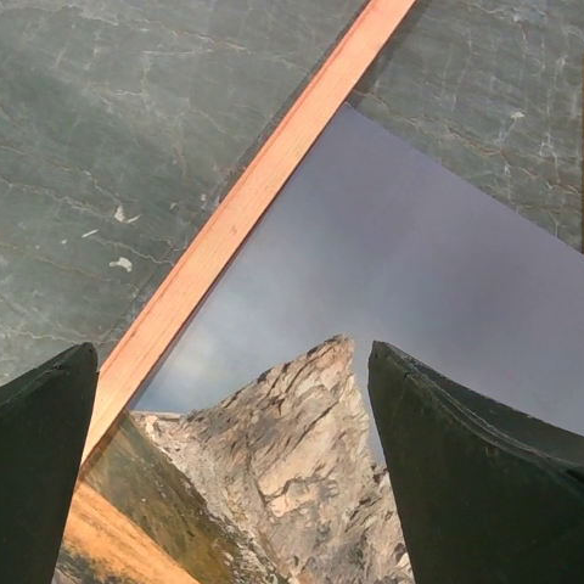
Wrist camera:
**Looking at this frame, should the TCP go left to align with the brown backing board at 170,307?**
Yep

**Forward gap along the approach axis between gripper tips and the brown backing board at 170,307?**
6.8 cm

